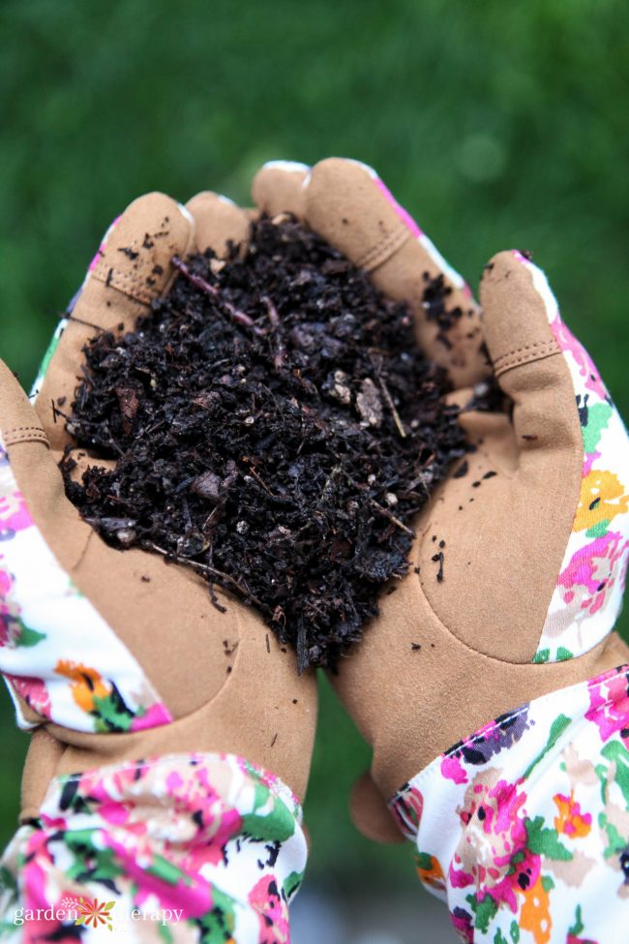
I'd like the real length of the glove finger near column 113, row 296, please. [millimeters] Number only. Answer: 90
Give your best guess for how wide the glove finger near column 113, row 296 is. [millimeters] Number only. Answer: 23
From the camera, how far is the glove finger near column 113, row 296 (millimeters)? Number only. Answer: 353
